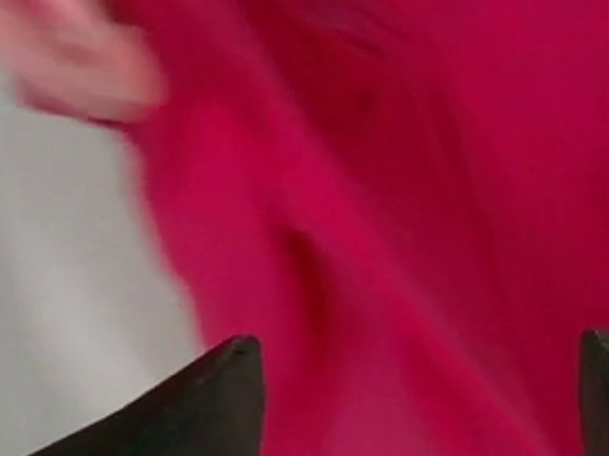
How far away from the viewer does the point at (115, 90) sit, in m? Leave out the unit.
0.237

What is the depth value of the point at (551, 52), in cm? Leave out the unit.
48.6

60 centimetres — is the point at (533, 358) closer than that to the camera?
Yes.

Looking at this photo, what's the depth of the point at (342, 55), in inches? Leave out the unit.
19.0

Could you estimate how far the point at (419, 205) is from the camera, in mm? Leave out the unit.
454

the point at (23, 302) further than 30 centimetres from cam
Yes.

